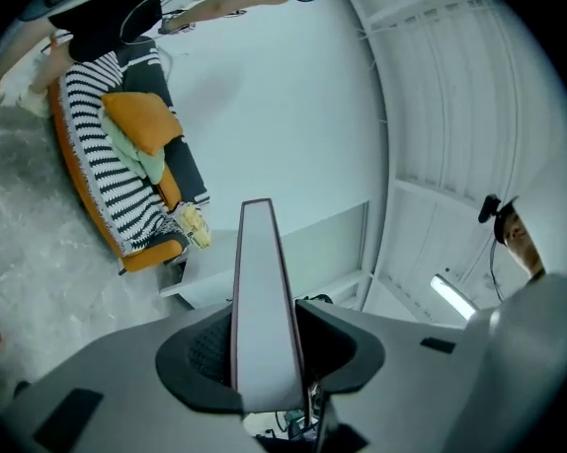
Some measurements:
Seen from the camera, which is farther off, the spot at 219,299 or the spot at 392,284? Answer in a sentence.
Measured from the camera, the farther of the spot at 219,299 and the spot at 392,284 is the spot at 392,284.

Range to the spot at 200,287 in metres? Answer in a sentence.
From the viewpoint of this photo, the spot at 200,287 is 1.00 metres away.

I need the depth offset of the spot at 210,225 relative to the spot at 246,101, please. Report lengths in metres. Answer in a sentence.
The spot at 210,225 sits deeper in the scene than the spot at 246,101, by 0.34 metres.

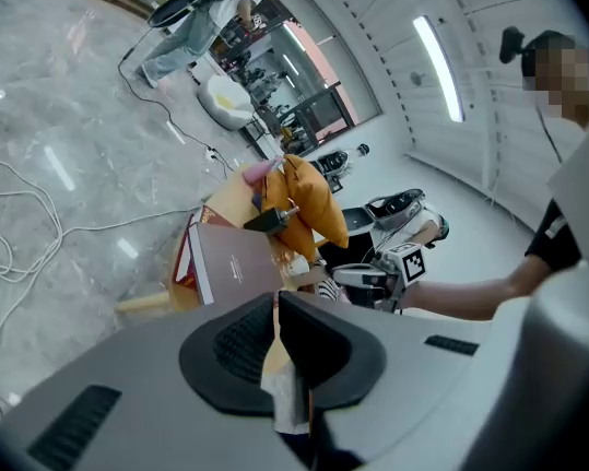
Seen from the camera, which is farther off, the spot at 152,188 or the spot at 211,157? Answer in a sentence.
Measured from the camera, the farther of the spot at 152,188 and the spot at 211,157 is the spot at 211,157.

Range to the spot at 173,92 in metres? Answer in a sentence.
From the viewpoint of this photo, the spot at 173,92 is 1.05 metres away.

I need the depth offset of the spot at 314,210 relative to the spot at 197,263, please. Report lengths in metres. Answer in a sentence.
The spot at 314,210 sits deeper in the scene than the spot at 197,263, by 0.40 metres.

